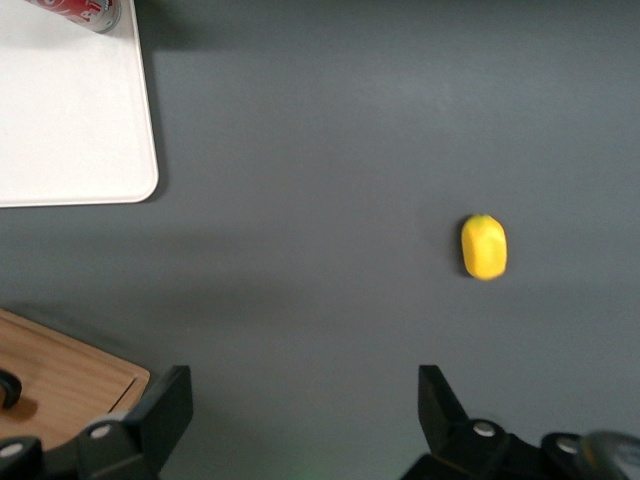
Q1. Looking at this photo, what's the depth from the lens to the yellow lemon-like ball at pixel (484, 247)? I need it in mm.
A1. 449 mm

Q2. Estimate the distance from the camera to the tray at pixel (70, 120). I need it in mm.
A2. 436 mm

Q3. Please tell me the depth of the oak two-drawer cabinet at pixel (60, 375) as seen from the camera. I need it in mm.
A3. 448 mm

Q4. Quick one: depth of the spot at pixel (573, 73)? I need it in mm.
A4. 442 mm

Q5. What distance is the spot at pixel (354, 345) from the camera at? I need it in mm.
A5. 528 mm

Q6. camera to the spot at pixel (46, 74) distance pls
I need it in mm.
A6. 422 mm

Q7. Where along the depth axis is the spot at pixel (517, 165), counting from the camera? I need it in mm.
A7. 469 mm

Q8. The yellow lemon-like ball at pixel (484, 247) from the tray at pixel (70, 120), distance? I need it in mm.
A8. 499 mm

